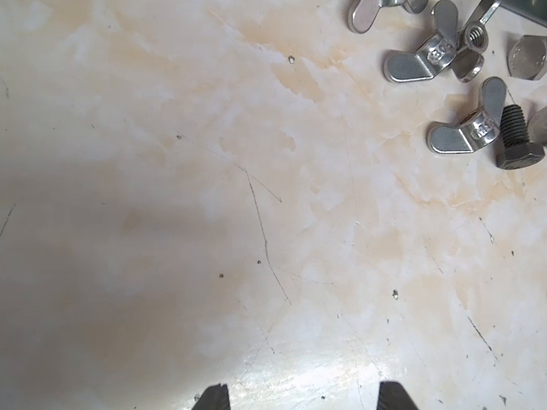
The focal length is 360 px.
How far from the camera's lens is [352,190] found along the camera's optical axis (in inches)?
7.10

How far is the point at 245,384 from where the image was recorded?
0.157m

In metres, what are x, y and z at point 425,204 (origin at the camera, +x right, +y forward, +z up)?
(0.086, 0.194, 0.000)

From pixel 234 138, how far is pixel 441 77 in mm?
131

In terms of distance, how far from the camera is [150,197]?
151mm

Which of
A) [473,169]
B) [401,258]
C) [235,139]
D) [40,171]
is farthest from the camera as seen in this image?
[473,169]

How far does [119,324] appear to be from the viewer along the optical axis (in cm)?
14.4

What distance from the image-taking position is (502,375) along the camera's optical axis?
20.2 cm

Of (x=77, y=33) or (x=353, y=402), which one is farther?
(x=353, y=402)

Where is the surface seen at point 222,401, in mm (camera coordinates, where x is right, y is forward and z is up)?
(-13, 92, -47)

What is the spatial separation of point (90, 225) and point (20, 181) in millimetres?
28

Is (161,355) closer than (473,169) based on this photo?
Yes

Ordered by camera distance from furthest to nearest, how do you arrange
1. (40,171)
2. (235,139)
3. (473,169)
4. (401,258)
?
(473,169) > (401,258) > (235,139) > (40,171)

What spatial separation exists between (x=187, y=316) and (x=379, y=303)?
95 millimetres

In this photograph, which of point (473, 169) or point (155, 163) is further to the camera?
point (473, 169)

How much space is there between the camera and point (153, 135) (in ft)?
0.504

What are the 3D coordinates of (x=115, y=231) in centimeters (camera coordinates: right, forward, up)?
(-6.3, 14.7, -1.0)

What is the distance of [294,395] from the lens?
0.536 ft

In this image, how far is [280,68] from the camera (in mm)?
173

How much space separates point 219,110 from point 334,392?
0.448ft

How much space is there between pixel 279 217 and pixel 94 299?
0.269 ft

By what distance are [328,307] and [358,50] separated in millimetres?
126

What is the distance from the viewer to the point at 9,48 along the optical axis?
0.141 m
